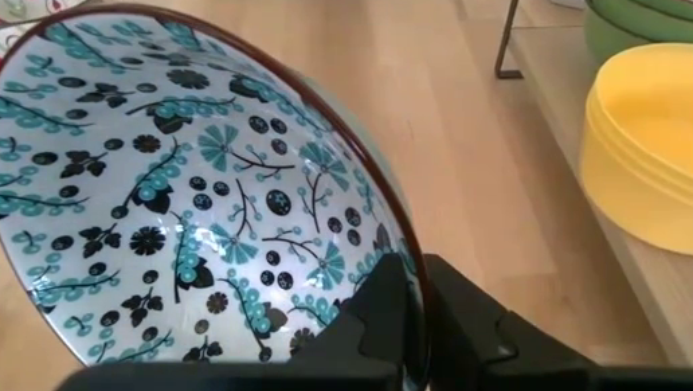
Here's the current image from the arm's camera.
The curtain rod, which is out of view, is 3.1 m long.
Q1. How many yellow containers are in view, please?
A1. There is one yellow container in view.

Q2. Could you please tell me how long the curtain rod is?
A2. 3.1 m

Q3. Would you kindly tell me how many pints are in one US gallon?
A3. There are 8 US pints in one US gallon.

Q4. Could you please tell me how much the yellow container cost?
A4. The photo can't show that.

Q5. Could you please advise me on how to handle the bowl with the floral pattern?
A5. Grip it firmly but gently by the rim and set it down softly, as it could chip or break if dropped.

Q6. I need to know which of the surface at (x=421, y=81) and the blue-green patterned bowl located at (x=181, y=199) is farther from the camera.
A6. the surface at (x=421, y=81)

